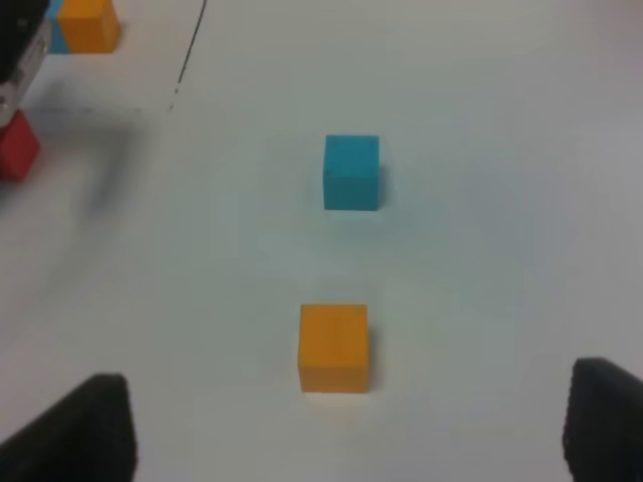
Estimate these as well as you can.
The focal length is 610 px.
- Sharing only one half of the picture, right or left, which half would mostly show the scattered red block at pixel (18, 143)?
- left
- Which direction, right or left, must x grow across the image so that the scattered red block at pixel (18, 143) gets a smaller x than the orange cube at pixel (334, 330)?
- right
